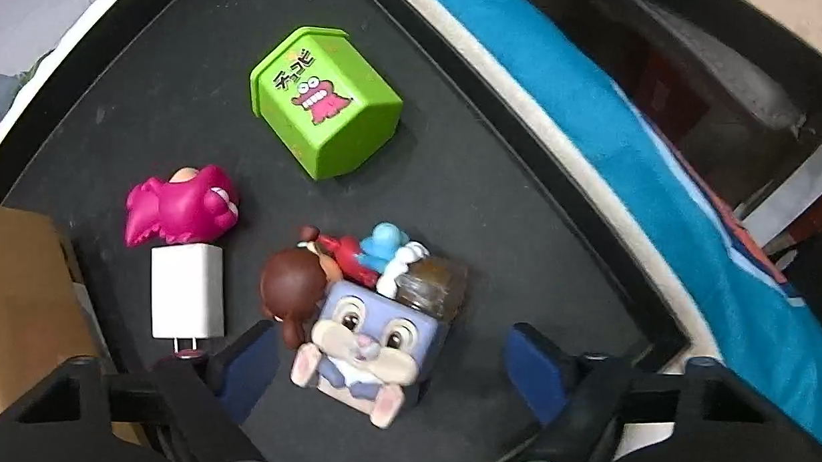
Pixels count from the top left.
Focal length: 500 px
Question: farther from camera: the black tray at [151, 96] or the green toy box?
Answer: black tray

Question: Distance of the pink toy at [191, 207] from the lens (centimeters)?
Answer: 22.4

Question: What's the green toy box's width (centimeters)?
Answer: 6.6

